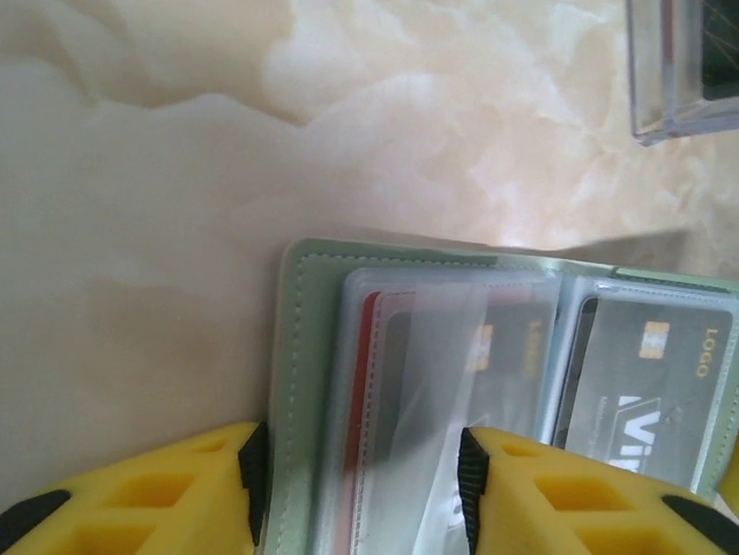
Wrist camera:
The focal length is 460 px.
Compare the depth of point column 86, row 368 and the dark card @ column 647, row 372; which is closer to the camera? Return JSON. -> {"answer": "point column 86, row 368"}
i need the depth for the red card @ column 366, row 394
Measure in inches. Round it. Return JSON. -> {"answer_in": 4}
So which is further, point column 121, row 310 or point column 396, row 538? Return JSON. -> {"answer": "point column 396, row 538"}
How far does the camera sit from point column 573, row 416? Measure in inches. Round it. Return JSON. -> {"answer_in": 5}
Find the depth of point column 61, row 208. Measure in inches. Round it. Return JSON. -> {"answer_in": 3}
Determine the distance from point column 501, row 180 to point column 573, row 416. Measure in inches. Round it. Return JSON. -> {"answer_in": 3}
